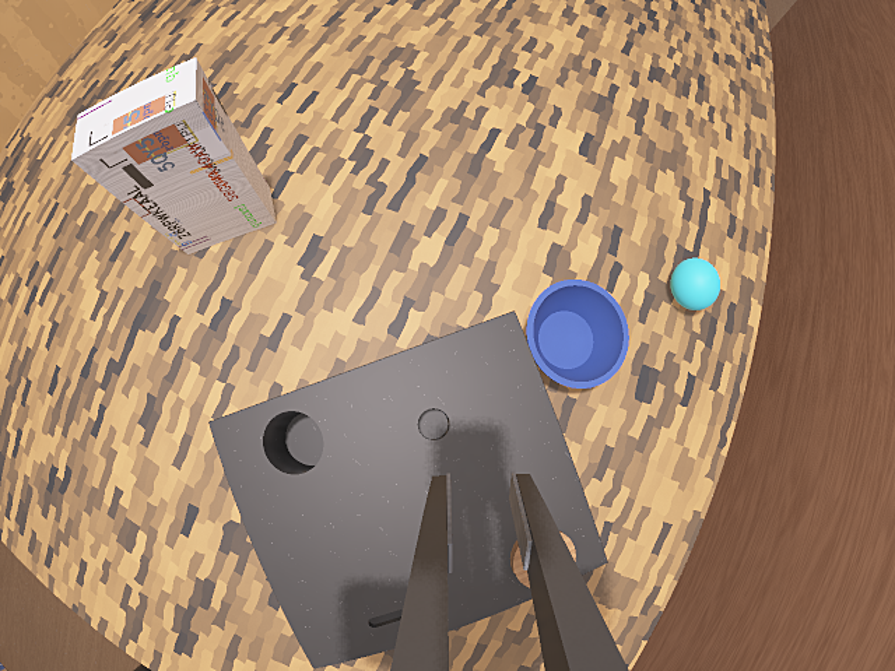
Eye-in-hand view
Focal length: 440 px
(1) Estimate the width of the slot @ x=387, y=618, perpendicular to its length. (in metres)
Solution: approximately 0.007 m
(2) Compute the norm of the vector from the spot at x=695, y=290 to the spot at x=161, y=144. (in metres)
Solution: approximately 0.345 m
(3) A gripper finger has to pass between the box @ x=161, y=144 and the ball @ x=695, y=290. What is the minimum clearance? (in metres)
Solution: approximately 0.296 m
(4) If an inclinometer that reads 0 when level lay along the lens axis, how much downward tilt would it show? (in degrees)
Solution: approximately 79 degrees
